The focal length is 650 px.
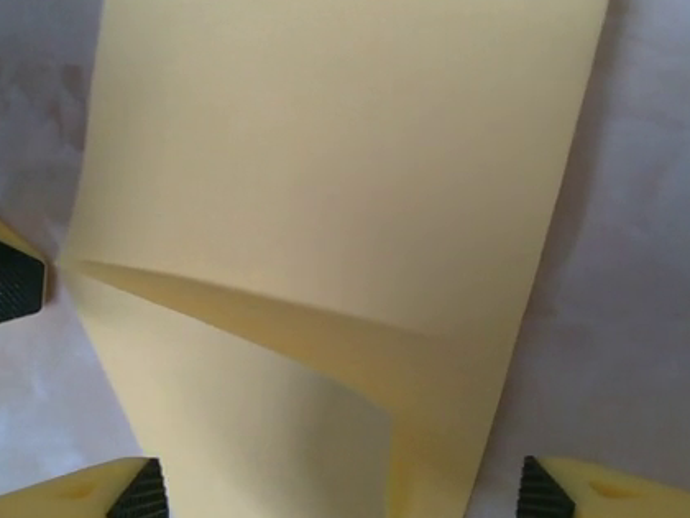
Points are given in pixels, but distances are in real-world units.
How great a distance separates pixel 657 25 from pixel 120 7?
0.399ft

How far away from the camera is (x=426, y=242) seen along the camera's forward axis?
4.58 inches

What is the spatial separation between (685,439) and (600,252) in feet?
0.099

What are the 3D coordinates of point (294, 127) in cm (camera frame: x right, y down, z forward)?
(-1.0, -2.7, 13.1)

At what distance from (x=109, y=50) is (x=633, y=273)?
0.428 ft

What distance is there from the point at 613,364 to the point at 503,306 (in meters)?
0.019

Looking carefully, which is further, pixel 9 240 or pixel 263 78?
pixel 9 240

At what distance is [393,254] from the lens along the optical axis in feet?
0.393

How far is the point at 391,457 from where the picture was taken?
0.392 feet

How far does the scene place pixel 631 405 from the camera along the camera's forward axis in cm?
10.0

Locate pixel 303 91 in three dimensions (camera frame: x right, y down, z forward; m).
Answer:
(-0.008, -0.034, 0.130)

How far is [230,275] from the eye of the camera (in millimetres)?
138

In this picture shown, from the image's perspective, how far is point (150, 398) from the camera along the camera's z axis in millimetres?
150

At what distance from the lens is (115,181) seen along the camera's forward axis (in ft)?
0.514

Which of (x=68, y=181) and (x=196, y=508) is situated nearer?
(x=196, y=508)

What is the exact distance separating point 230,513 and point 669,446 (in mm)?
87

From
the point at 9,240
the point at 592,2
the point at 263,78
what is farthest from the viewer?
the point at 9,240

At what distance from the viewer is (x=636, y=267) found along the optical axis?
9.9 cm

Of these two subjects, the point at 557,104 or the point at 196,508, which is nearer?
the point at 557,104

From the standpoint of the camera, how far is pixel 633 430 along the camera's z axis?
0.326ft

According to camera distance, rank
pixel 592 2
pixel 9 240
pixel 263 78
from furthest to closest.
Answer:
pixel 9 240, pixel 263 78, pixel 592 2

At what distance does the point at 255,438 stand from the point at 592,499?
0.076 m

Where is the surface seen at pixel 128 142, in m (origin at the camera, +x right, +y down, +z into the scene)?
(-0.052, -0.028, 0.154)
